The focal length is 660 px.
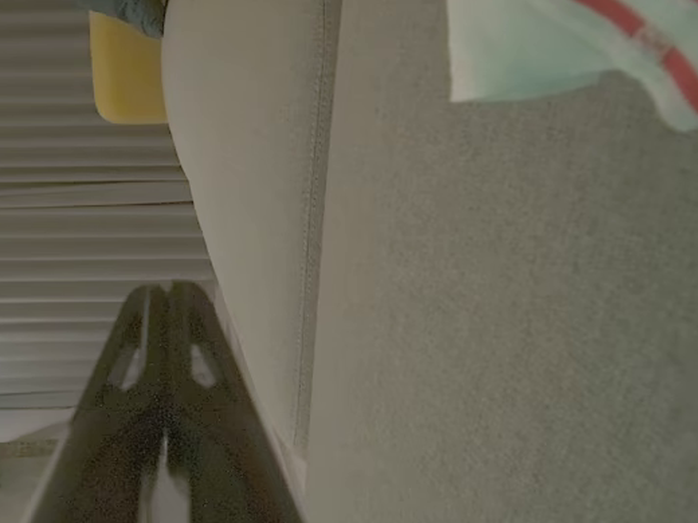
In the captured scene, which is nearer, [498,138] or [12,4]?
[498,138]

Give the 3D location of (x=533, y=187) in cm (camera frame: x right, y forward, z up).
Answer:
(5.2, 21.6, 2.2)

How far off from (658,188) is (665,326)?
32 millimetres

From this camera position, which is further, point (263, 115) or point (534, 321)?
point (263, 115)

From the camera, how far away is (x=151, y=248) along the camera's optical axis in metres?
3.82

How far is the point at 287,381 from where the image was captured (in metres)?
0.75

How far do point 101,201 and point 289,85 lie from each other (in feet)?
10.68

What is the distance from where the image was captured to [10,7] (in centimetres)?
306.4

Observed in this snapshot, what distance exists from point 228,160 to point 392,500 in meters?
0.68

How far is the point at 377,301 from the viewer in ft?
1.09

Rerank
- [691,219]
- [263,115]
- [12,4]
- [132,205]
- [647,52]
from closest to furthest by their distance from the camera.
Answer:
[647,52]
[691,219]
[263,115]
[12,4]
[132,205]

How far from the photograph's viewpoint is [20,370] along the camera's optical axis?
3751 mm

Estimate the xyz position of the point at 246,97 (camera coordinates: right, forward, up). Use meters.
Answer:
(-0.122, 0.803, 0.200)

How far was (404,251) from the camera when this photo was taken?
0.30 metres

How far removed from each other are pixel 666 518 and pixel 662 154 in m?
0.08

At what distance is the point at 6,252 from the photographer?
11.526 ft

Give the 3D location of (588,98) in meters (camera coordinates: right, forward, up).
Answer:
(0.059, 0.192, 0.042)

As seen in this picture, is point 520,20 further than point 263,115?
No

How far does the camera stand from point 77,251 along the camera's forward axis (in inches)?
144.58

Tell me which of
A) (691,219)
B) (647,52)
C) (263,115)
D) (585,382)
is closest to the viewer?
(647,52)

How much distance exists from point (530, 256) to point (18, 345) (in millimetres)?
4036

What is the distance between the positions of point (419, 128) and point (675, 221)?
0.13 metres

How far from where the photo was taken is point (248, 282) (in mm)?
819
